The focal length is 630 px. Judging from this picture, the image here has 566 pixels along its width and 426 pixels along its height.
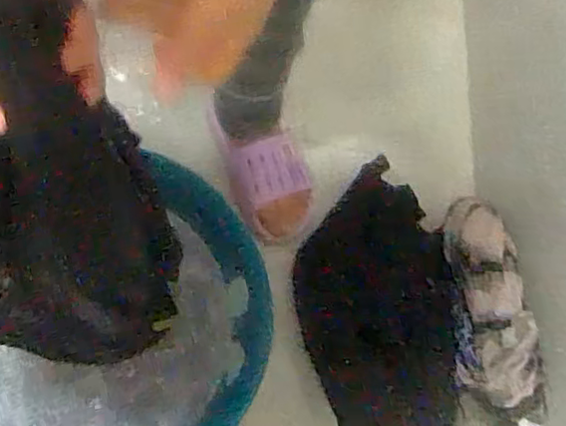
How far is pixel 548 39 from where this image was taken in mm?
875

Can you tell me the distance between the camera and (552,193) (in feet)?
2.63

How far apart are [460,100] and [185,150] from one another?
0.43 meters

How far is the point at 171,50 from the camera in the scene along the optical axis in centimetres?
90.8

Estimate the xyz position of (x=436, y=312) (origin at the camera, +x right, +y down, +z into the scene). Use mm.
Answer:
(172, 113, 802)

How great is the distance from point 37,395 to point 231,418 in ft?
0.69

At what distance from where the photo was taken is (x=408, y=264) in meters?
0.83

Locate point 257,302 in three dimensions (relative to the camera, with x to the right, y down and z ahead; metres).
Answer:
(-0.032, 0.096, 0.708)

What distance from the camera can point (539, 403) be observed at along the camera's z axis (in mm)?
724

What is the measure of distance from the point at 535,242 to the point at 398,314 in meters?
0.18

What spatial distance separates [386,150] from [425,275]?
0.656ft

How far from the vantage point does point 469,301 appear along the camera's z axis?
0.78 m

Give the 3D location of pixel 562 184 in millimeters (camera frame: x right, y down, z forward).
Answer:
(307, -38, 785)

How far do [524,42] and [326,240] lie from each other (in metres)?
0.39

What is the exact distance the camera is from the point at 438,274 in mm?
819

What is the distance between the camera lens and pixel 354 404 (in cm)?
80.0

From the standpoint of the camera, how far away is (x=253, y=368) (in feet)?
2.25

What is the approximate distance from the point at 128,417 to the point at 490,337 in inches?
15.97
